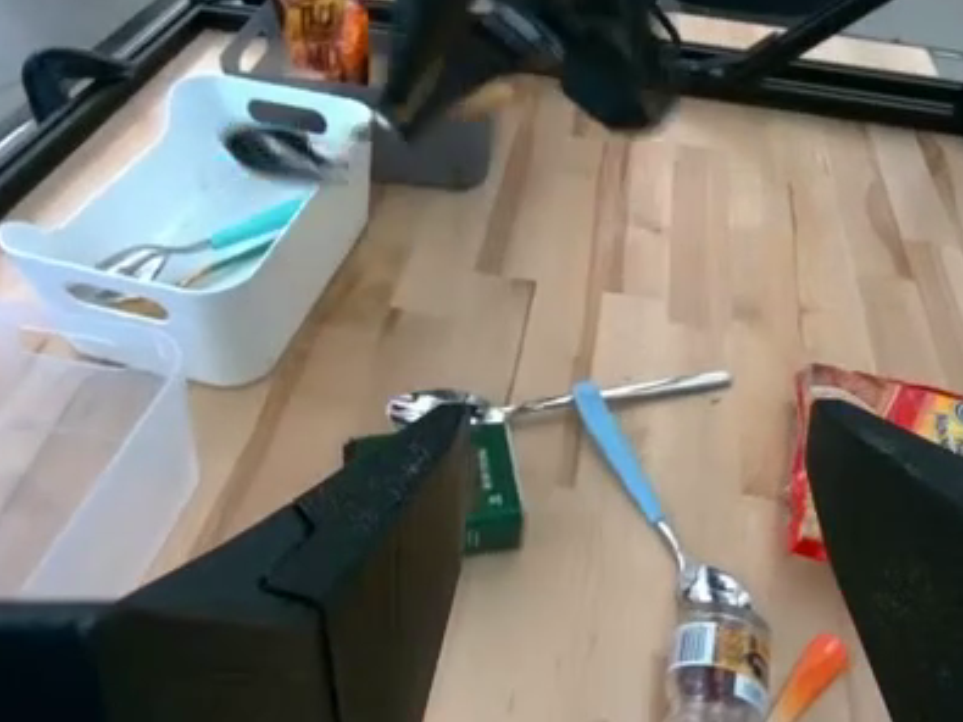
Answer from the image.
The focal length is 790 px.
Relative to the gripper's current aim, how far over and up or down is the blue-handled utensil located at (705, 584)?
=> 5.3 cm right, 19.9 cm down
